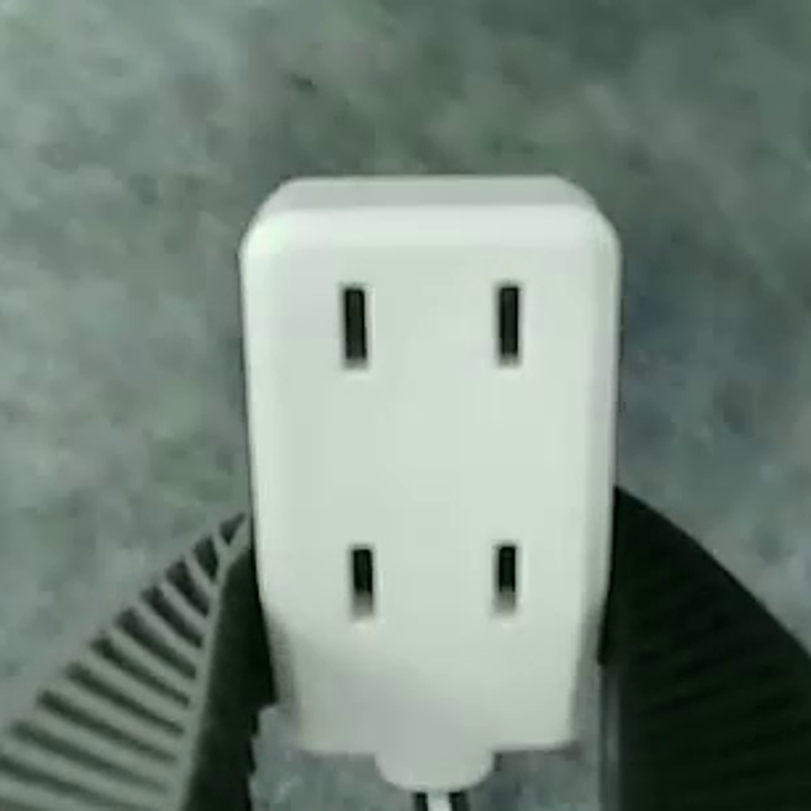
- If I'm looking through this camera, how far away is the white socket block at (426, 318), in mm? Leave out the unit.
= 95
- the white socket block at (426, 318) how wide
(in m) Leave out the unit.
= 0.03
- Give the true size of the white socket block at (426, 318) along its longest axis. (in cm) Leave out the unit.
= 6
